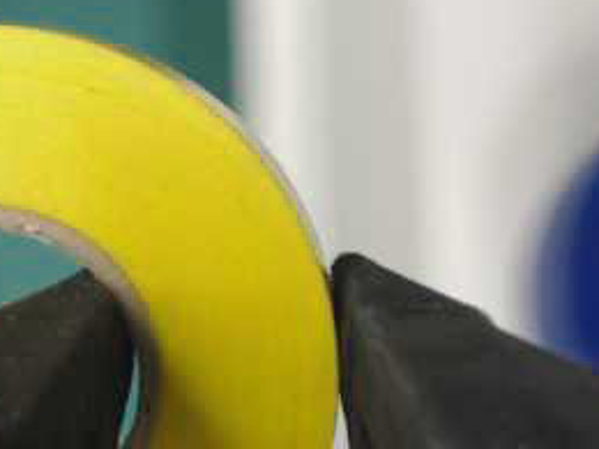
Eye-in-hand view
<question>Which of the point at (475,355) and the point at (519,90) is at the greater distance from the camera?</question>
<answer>the point at (519,90)</answer>
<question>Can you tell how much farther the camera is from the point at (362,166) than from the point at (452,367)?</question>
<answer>17.3 cm</answer>
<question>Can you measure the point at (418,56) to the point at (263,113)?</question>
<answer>5.6 cm</answer>
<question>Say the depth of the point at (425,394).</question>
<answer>10.7 cm</answer>
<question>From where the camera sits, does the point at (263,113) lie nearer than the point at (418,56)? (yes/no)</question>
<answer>yes</answer>
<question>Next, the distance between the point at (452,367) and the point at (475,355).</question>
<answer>0.4 cm</answer>
